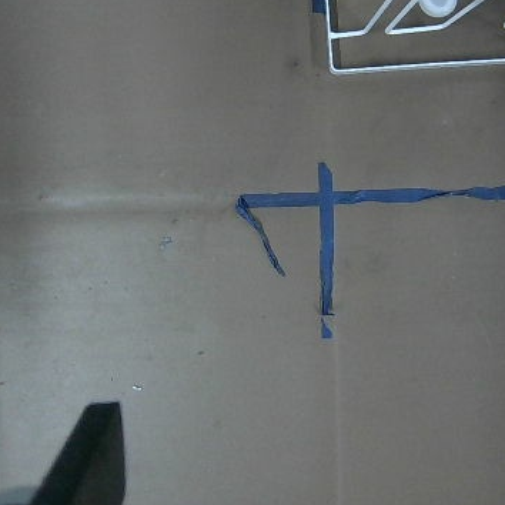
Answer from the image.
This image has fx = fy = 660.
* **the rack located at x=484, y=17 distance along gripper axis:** 0.338 metres
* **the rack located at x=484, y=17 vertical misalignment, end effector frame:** 0.136 metres up
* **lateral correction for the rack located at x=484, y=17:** right
